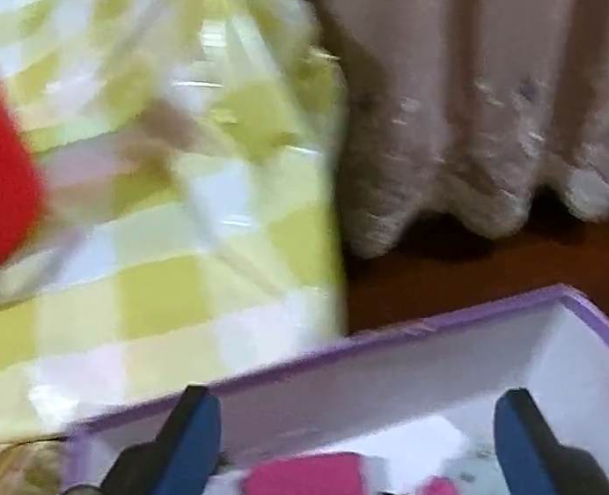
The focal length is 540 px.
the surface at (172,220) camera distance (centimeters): 36.9
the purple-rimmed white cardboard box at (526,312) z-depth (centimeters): 30.2
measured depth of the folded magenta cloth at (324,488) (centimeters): 31.3
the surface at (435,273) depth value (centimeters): 108.2
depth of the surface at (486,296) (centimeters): 104.2
